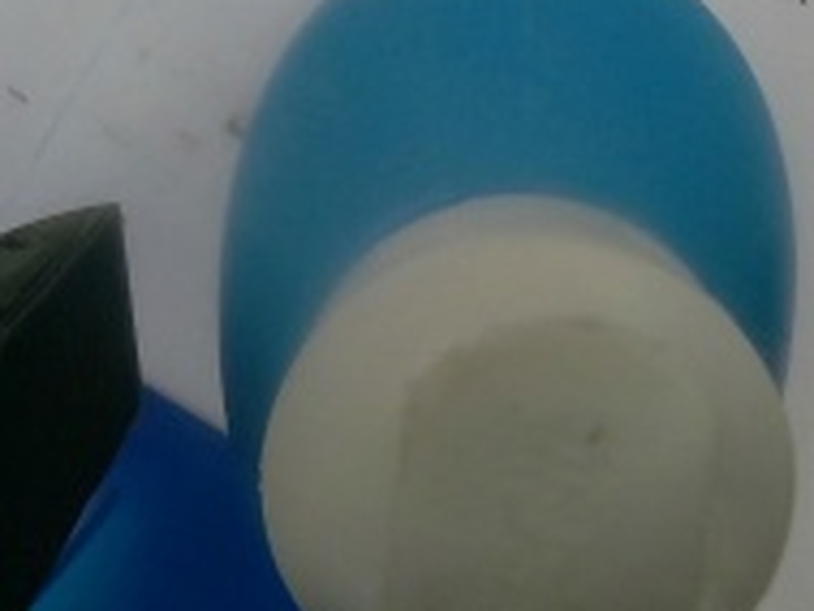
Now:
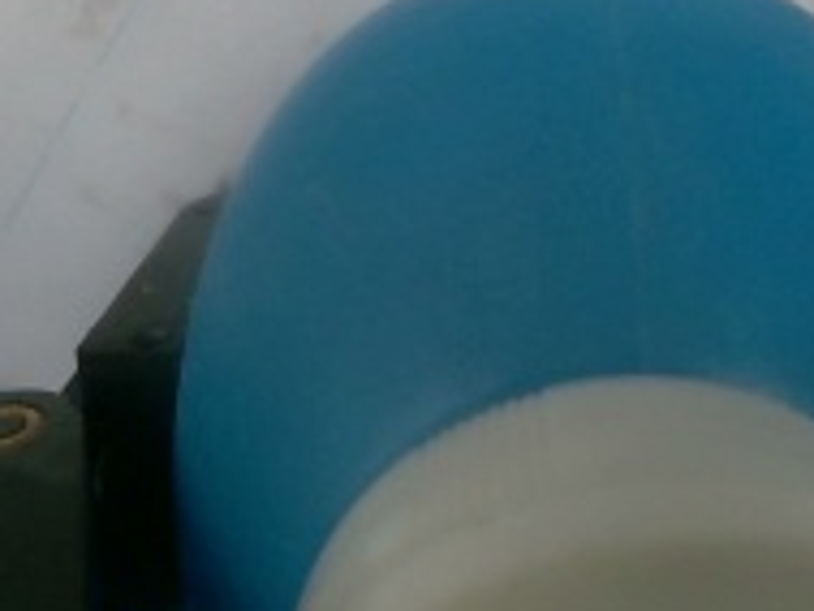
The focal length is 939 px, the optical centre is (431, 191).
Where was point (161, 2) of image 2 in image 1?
out of view
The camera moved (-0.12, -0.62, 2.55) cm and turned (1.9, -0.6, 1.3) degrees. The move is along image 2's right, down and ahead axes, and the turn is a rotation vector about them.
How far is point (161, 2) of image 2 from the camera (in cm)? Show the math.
Same point in image 1: out of view, so can't triangulate
Estimated depth: about 20.8 cm
